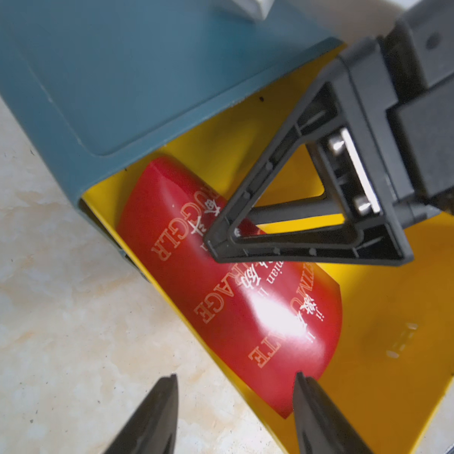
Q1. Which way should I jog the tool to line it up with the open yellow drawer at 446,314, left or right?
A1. right

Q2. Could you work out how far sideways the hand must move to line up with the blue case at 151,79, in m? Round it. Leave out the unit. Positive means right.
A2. -0.03

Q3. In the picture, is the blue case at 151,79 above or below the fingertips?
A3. above

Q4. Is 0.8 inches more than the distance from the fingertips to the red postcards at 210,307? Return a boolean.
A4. false

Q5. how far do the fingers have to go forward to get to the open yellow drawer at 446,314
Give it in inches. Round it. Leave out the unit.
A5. 2

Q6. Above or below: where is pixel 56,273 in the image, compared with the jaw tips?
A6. above

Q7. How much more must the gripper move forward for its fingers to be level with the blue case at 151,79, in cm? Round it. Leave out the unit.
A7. 6

